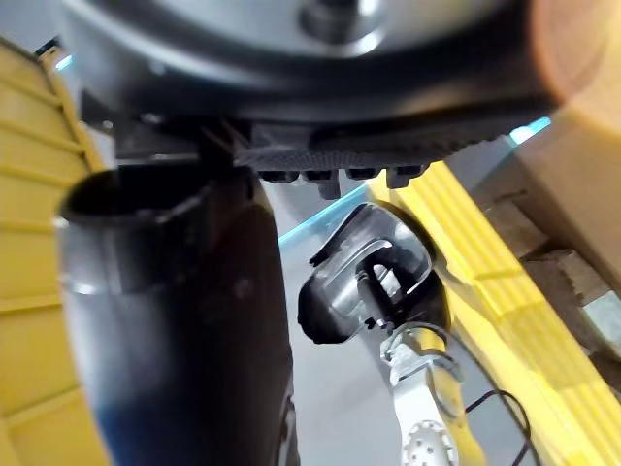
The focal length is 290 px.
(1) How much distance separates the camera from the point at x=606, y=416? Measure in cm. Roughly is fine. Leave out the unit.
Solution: 27
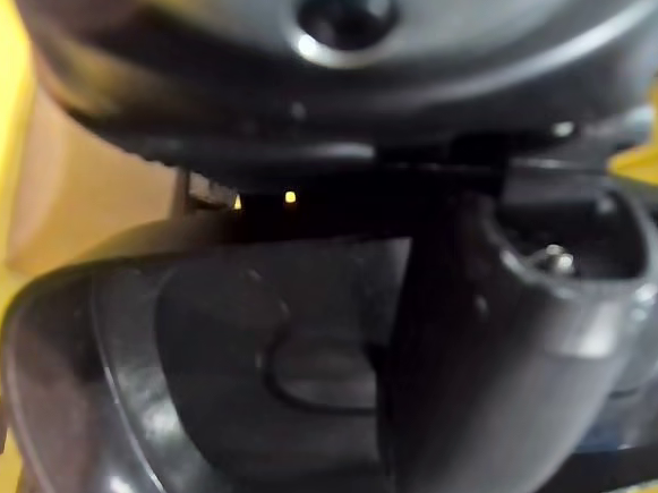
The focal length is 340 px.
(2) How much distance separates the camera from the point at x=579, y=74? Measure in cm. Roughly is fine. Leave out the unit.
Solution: 4
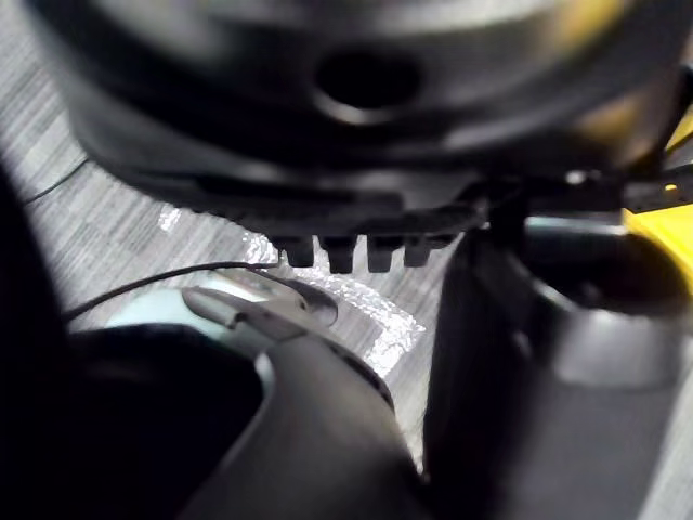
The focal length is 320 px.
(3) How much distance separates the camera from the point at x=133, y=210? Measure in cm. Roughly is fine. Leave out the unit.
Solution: 60
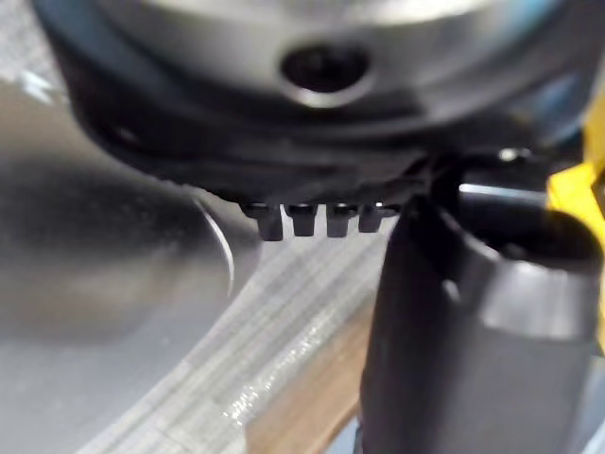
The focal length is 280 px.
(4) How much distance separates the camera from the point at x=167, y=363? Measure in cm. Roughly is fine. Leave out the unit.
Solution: 13
